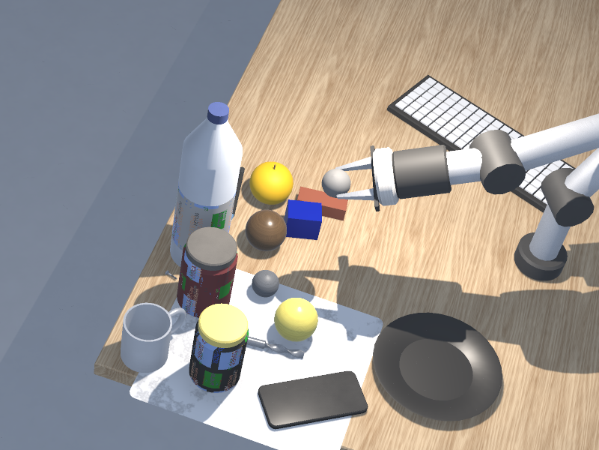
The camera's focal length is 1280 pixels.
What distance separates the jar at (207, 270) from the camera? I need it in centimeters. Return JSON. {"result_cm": 188}
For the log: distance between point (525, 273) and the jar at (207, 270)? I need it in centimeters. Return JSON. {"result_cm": 56}
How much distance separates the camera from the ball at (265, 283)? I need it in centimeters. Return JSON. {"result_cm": 198}
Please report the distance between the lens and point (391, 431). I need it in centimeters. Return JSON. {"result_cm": 188}
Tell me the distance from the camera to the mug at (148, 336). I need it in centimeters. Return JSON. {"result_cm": 192}
